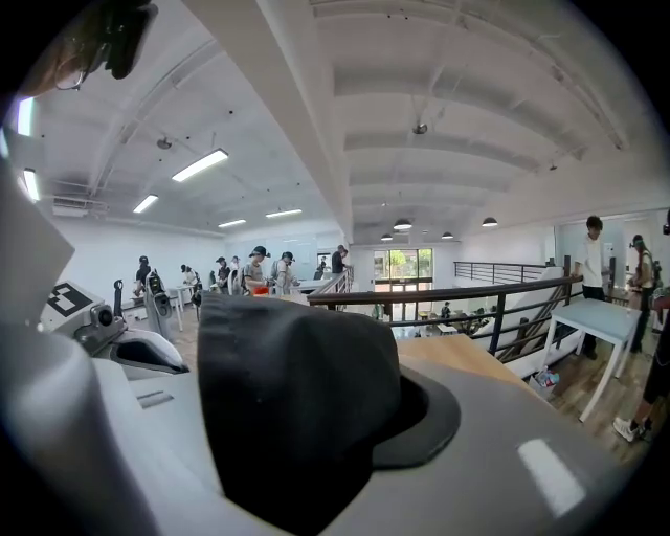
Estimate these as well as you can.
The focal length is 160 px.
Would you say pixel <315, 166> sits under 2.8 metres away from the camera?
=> Yes
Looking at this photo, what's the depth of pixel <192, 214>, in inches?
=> Approx. 177.4 inches
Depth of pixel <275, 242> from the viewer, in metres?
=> Approx. 6.054 metres
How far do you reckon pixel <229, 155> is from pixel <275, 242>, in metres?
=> Approx. 3.743 metres
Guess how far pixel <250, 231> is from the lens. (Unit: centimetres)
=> Approx. 604.2 centimetres
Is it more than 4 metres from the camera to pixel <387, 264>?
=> Yes
